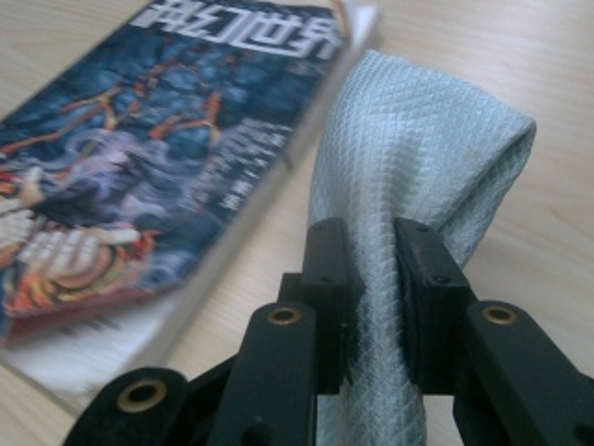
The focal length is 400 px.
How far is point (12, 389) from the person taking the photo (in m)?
0.17

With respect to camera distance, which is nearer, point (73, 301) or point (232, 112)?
point (73, 301)

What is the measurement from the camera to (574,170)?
0.19 m

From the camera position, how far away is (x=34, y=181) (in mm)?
225

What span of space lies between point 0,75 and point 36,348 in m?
0.24

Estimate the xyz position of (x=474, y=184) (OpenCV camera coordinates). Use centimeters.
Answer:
(4.6, -1.0, 10.1)

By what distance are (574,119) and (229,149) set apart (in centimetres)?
18.4

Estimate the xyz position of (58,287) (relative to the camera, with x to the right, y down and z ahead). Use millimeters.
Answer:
(-103, 28, 184)

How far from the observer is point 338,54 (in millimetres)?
248

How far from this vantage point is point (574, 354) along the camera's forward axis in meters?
0.14

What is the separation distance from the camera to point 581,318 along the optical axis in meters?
0.15

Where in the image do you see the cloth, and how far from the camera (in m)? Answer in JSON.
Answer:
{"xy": [411, 168], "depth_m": 0.103}

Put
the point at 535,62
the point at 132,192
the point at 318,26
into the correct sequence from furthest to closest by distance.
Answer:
the point at 318,26
the point at 535,62
the point at 132,192

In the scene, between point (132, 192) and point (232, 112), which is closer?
point (132, 192)

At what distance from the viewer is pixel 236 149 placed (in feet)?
0.70

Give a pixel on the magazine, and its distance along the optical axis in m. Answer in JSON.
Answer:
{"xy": [142, 158], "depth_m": 0.222}

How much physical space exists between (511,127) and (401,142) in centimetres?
2.9

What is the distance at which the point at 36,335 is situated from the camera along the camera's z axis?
0.17 m

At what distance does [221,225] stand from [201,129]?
0.07 metres
